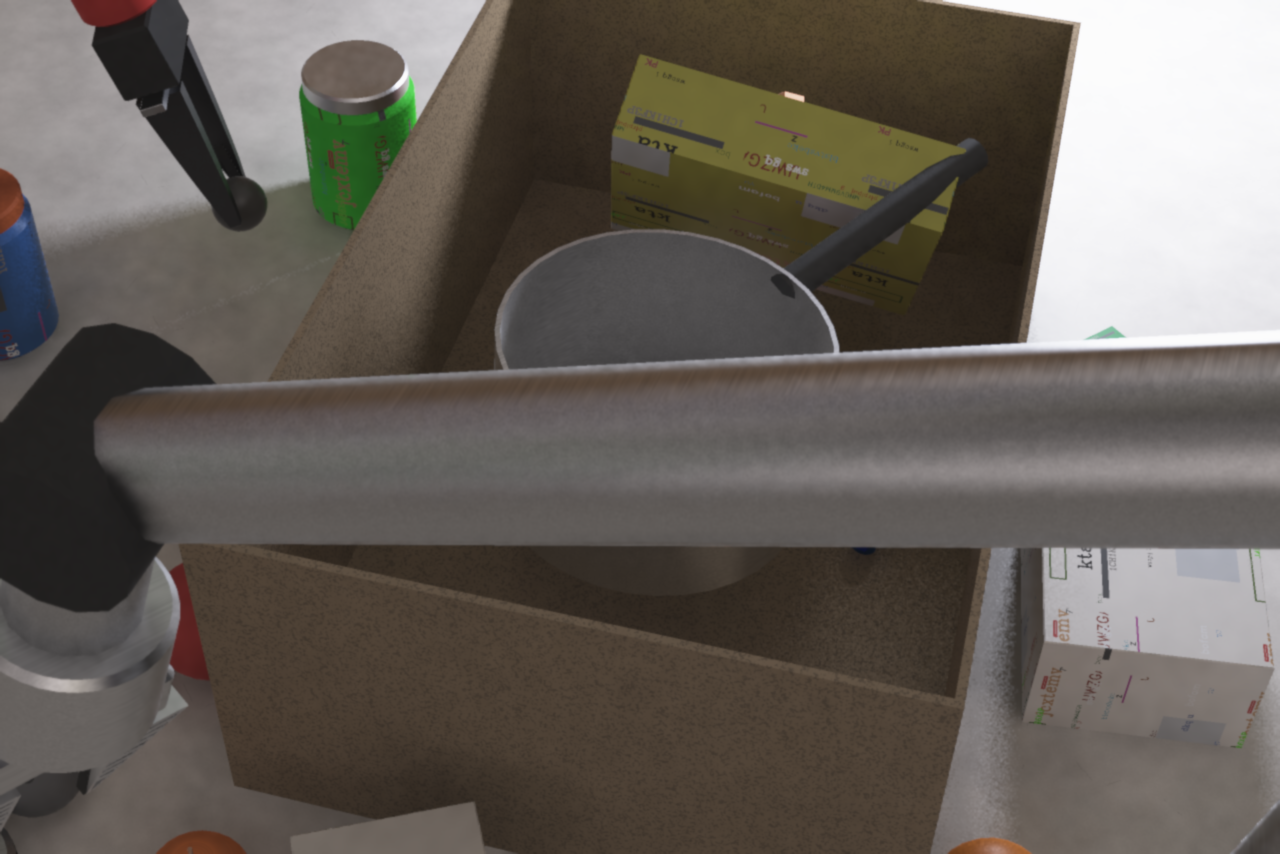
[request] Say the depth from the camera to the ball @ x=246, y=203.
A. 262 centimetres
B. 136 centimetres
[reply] B
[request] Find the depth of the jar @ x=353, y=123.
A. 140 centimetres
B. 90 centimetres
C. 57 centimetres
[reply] A
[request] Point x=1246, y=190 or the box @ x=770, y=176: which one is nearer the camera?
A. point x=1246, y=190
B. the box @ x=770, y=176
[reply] B
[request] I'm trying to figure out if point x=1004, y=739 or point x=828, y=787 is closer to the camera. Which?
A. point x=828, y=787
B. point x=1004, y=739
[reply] A
